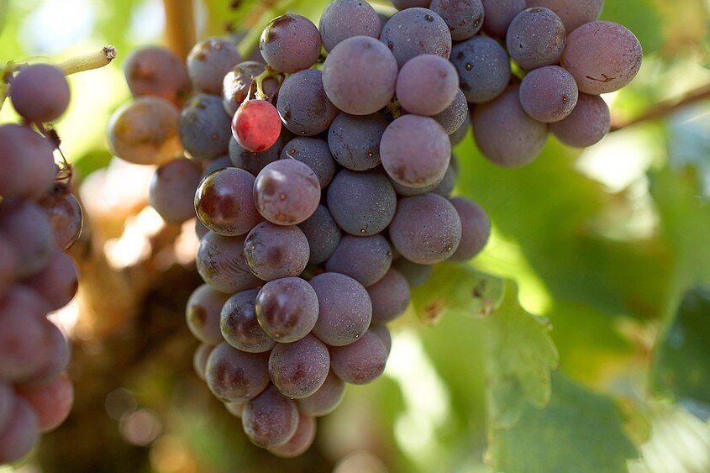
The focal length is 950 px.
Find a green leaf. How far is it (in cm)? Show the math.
Location: (516, 361)
Edges: (511, 426), (514, 284)
Apparent span = sqrt((514 - 511)^2 + (426 - 284)^2) = 142 px
Actual span ≈ 3.5 cm
Distance from the camera = focal length * actual span / apparent span = 950 * 3.5 / 142 = 23.4 cm
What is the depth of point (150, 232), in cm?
30.4
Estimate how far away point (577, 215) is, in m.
0.308
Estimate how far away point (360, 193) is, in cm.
19.2
